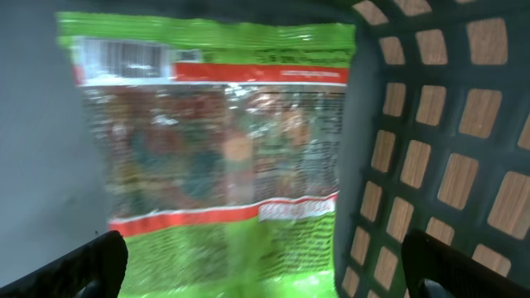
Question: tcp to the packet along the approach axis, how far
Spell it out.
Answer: five centimetres

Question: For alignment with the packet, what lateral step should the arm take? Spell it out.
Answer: left: two centimetres

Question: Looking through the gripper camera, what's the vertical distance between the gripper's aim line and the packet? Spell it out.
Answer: up: four centimetres

